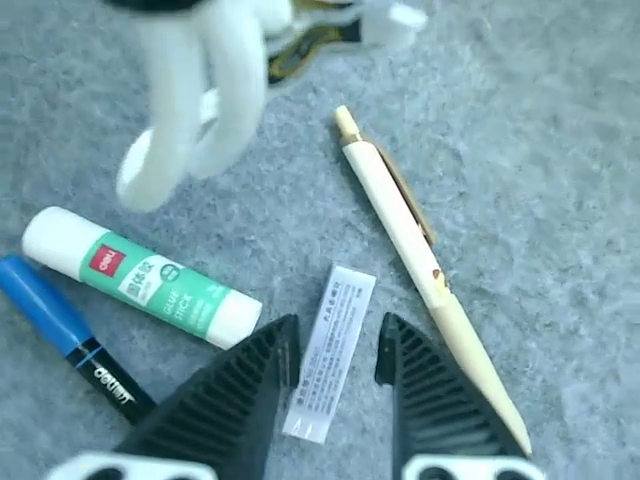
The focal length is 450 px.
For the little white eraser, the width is 1.6 cm.
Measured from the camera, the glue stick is 15.0 cm away.
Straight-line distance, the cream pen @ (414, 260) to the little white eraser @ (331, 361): 4.5 cm.
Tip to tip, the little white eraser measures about 5.9 cm.
